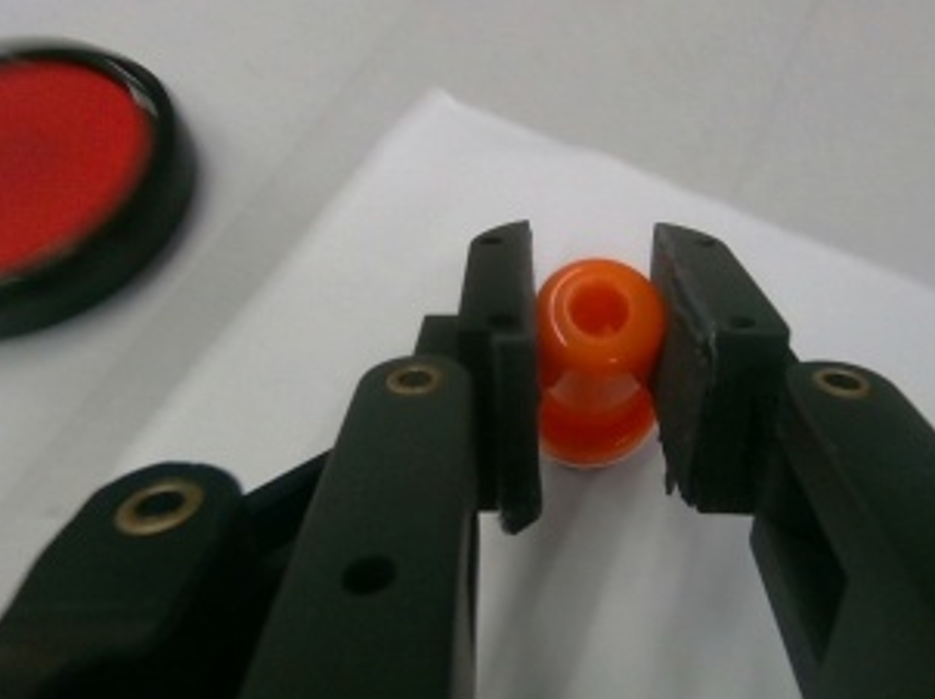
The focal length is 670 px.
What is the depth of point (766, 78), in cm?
15.8
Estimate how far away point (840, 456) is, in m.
0.064
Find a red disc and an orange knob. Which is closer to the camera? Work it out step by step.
Red disc: at (17, 140), depth ≈ 13.4 cm
Orange knob: at (595, 304), depth ≈ 10.1 cm
Depths: 10.1 < 13.4
Closer to the camera: orange knob
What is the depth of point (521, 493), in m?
0.083
